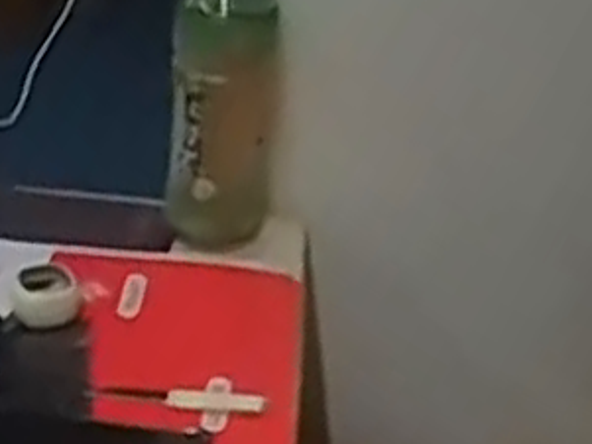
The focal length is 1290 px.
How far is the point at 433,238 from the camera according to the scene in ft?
2.915

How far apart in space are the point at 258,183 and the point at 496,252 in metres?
0.159

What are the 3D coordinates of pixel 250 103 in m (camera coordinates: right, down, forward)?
(-0.028, -0.074, 0.811)

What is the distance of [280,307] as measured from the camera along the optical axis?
0.806 m

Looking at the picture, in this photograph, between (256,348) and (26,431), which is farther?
(256,348)

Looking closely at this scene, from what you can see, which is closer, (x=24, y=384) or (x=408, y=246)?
(x=24, y=384)

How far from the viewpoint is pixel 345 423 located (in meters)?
1.117

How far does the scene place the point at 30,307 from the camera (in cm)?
74.9

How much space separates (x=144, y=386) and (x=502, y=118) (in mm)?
244

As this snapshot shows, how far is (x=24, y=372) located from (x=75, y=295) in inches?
3.15

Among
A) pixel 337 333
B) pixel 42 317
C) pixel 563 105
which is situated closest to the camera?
pixel 563 105

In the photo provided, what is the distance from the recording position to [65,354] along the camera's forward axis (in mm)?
730

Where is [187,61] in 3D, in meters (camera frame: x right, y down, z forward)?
(-0.067, -0.099, 0.803)

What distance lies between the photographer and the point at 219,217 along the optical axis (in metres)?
0.852

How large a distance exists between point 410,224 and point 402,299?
93 mm

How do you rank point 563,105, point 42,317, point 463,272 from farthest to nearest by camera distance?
point 463,272 > point 42,317 > point 563,105

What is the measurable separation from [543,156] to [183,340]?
23.0 centimetres

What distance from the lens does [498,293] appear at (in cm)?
90.1

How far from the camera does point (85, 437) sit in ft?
2.224

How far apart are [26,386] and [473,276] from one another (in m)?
0.334

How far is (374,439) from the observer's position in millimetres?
1118

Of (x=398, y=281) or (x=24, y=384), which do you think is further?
(x=398, y=281)

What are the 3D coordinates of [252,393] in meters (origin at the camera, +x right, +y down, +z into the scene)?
(-0.024, 0.096, 0.720)
